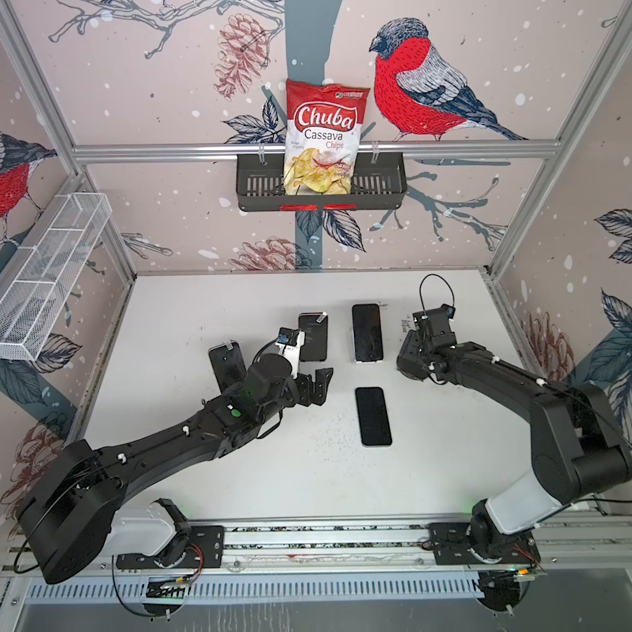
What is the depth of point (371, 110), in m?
0.893
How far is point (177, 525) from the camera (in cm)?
64.0
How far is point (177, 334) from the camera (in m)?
1.101
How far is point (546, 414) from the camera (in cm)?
46.7
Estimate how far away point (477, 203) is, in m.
1.098
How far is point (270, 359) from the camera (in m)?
0.641
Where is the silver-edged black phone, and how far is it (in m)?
(366, 317), 0.975 m
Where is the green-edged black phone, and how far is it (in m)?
(375, 425), 0.908 m
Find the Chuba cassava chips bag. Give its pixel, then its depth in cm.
(322, 120), 84.2 cm
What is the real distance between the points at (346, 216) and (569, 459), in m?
0.836
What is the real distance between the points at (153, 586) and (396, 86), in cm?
114.9
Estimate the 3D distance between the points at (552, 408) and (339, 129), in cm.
67.8
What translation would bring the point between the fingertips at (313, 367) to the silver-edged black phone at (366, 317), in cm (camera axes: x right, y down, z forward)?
14.4, -10.3, 15.8
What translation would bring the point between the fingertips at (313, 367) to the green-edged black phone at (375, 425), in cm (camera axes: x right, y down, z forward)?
15.1, 15.1, 9.0
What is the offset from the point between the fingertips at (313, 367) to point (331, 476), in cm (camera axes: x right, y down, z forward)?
4.0, 24.3, 2.2
